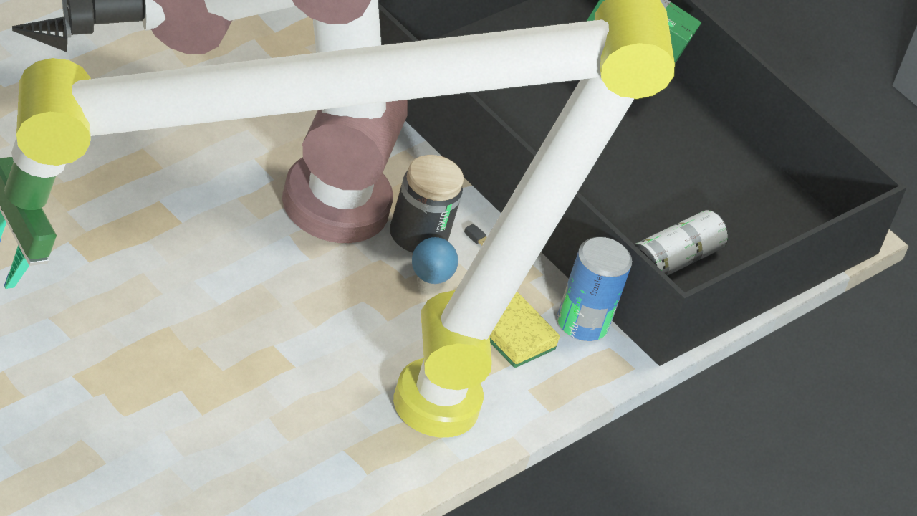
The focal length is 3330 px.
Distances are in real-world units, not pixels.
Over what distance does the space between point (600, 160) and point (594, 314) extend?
336mm

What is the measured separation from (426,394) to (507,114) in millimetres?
569

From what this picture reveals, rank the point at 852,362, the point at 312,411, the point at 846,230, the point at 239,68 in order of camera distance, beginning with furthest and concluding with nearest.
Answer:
the point at 852,362
the point at 846,230
the point at 312,411
the point at 239,68

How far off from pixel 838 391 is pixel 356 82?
5.534ft

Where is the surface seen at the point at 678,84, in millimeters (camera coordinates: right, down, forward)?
(293, -231, 4439)

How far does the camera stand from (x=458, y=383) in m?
3.841

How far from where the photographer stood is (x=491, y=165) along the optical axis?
13.685 ft

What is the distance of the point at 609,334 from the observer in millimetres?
4079

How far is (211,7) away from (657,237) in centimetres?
62.2

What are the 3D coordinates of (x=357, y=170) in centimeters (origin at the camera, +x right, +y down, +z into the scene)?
(-12.2, -10.6, 401.2)

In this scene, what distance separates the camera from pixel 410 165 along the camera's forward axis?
4.055 meters

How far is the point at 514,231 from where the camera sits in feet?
12.130

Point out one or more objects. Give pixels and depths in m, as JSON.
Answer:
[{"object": "can", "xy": [685, 241], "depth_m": 4.148}, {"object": "plug", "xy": [476, 234], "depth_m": 4.140}]

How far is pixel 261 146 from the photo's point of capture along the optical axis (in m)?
4.184

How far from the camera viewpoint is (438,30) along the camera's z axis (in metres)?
4.392

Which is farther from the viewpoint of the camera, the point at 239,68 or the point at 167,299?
the point at 167,299

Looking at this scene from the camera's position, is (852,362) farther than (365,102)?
Yes

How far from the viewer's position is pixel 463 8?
14.430ft
